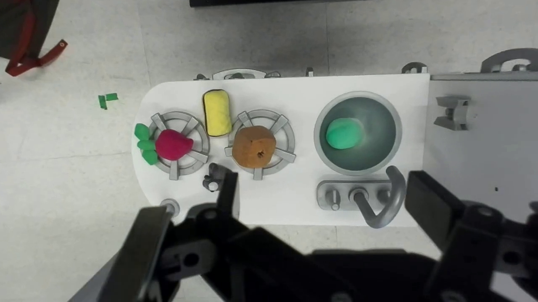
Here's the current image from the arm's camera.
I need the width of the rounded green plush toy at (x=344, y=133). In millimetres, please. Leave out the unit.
71
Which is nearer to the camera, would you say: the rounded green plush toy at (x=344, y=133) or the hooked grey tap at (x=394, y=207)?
hooked grey tap
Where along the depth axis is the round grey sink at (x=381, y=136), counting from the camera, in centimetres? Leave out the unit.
60
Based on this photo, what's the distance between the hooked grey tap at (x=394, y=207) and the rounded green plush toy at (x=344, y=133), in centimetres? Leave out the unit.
23
